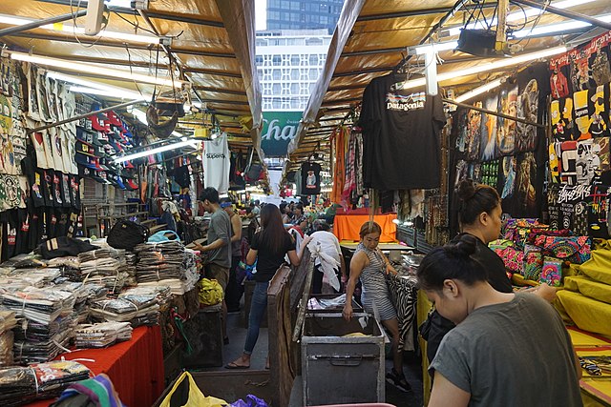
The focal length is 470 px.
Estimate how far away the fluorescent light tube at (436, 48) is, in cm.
388.7
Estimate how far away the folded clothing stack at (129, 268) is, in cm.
476.2
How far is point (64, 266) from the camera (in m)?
4.102
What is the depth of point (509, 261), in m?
4.457
